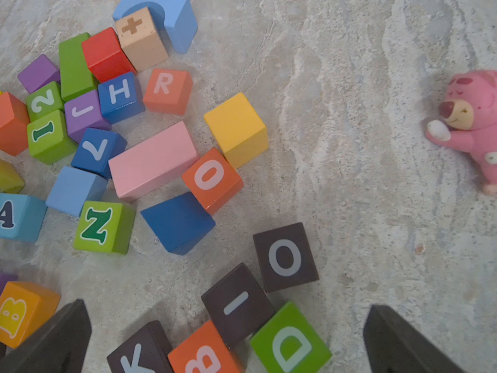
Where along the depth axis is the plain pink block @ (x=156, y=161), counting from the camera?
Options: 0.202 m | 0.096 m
0.202 m

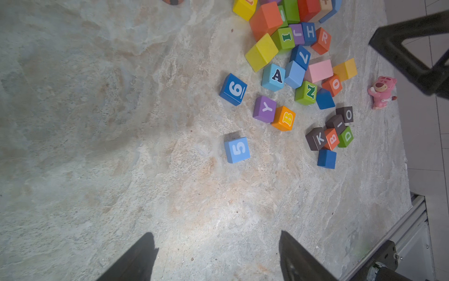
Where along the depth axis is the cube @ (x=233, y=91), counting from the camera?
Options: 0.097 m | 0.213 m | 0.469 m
0.213 m

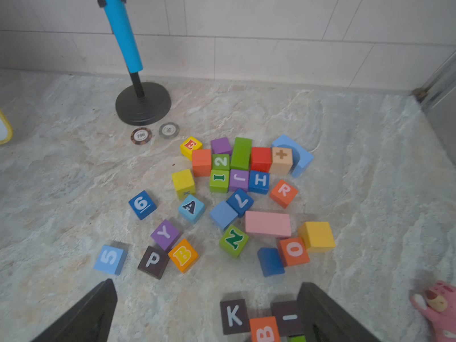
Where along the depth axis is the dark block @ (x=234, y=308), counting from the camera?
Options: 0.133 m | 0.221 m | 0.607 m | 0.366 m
0.221 m

